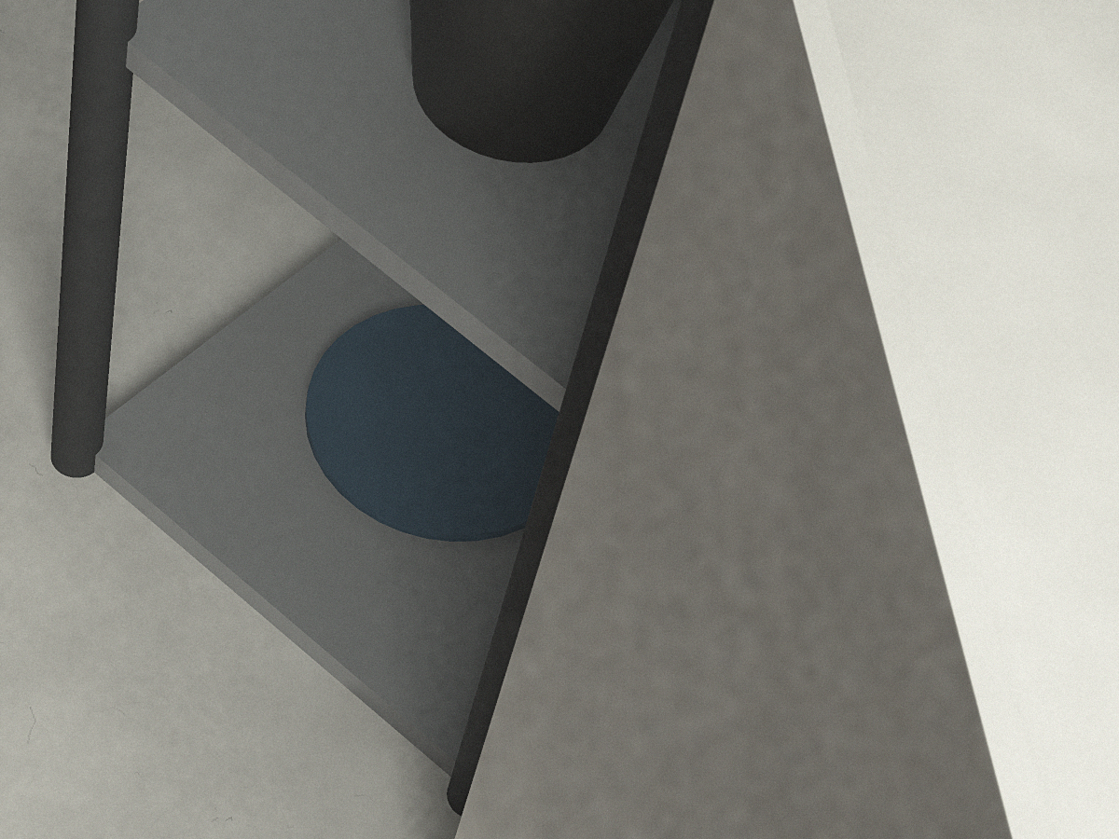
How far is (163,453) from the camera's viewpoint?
1.003 m

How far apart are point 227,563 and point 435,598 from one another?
72mm

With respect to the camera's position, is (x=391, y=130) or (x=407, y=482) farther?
(x=407, y=482)

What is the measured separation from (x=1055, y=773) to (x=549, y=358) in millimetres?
380

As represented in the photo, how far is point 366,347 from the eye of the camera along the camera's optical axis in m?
1.041

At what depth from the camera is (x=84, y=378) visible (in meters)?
0.957

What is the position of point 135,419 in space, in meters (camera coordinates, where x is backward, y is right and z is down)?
(-1.009, -0.149, 0.000)

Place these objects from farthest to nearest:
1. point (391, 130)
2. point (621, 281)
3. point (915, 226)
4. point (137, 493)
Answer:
point (137, 493) > point (391, 130) > point (621, 281) > point (915, 226)

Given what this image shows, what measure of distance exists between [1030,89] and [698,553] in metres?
0.123

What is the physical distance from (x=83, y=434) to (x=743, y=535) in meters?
0.480

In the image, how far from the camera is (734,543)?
552 millimetres

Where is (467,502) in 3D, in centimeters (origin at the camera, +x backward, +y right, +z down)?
(-100.8, -3.2, 2.9)

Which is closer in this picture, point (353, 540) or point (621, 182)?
point (621, 182)

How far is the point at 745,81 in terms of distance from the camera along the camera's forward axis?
539 mm

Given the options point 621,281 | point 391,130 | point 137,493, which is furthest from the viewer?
point 137,493

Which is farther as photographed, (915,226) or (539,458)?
(539,458)

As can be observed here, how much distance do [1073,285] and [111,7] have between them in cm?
40.7

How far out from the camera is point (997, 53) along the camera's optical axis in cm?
51.2

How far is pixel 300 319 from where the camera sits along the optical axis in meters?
1.048

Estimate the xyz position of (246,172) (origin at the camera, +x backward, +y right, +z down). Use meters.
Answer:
(-1.098, -0.120, -0.095)

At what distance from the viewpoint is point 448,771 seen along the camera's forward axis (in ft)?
3.144

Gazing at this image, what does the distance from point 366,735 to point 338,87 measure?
0.240m

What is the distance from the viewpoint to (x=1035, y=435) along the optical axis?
0.462 metres
